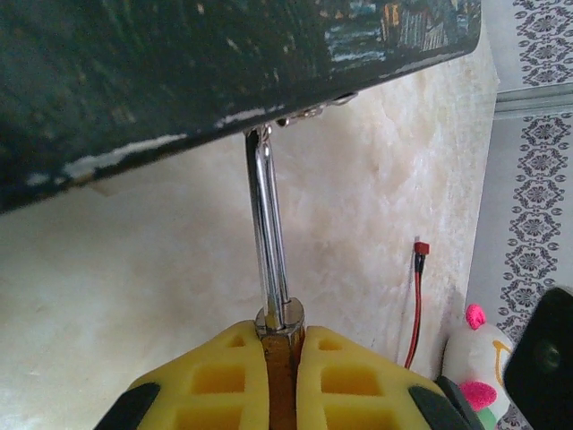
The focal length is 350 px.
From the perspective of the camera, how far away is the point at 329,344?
81 millimetres

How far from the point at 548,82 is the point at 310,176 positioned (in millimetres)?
640

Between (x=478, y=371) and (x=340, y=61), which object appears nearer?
(x=340, y=61)

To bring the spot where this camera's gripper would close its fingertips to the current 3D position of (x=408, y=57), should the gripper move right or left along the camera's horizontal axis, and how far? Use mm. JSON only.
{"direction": "right", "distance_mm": 30}

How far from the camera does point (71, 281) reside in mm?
113

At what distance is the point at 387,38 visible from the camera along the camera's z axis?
0.245 ft

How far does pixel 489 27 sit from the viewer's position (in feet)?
1.741

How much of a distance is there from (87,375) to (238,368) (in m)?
0.078

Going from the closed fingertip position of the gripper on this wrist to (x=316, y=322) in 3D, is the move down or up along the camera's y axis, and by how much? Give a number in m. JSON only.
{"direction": "down", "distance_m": 0.033}

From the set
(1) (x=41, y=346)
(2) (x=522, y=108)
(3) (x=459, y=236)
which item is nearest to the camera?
(1) (x=41, y=346)

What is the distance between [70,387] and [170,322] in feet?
0.129

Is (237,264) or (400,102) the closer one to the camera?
(237,264)

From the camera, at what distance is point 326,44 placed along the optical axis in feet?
0.202

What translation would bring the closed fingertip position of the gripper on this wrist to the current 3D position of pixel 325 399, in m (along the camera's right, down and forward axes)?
(0.007, -0.003, -0.034)

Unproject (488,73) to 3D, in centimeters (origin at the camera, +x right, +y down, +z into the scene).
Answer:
(33.2, -23.1, 55.7)

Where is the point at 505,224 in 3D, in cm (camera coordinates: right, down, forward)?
(39.5, 1.1, 61.3)

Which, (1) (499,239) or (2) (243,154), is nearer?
(2) (243,154)

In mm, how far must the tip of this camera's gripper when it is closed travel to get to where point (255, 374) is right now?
27

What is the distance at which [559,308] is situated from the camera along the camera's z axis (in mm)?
104

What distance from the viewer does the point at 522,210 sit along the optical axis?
1.988ft

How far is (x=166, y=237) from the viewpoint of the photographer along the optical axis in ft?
0.454

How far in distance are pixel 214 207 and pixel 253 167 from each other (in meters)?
0.080

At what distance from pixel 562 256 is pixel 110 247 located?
666 mm

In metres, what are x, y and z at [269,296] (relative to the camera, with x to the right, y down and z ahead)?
(-0.003, 0.019, 0.084)

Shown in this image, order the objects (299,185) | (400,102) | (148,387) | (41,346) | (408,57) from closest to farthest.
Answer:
1. (148,387)
2. (408,57)
3. (41,346)
4. (299,185)
5. (400,102)

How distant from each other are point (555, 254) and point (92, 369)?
0.669m

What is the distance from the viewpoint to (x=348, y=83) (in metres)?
0.068
